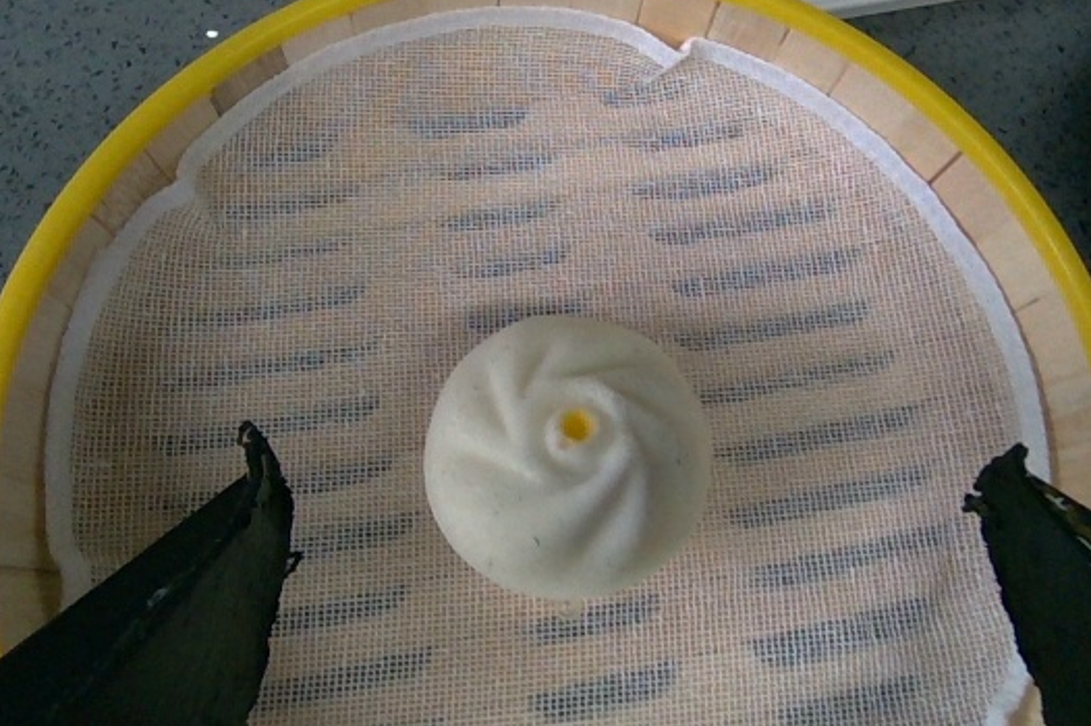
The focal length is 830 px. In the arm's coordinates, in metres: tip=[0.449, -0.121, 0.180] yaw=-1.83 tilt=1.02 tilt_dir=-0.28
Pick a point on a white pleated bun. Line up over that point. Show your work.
White pleated bun: at (567, 457)
Spot straight below the gripper: (590, 575)
Gap right in the picture ≈ -0.005 m
Gap up in the picture ≈ 0.018 m
Picture right, in the arm's axes = (cos(yaw), sin(yaw)) = (cos(-1.83), sin(-1.83)) = (-0.256, -0.967)
Picture up, in the arm's axes = (-sin(yaw), cos(yaw)) = (0.967, -0.256)
Move = gap right * picture right + gap up * picture up = -0.005 * (-0.256, -0.967) + 0.018 * (0.967, -0.256) = (0.019, 0.000) m
Target = tip + move = (0.449, -0.121) + (0.019, 0.000) = (0.468, -0.121) m
Length of the move = sqrt(0.019^2 + 0.000^2) = 0.019 m
Lined up already (within 0.02 m)? 0.019 < 0.02, so yes
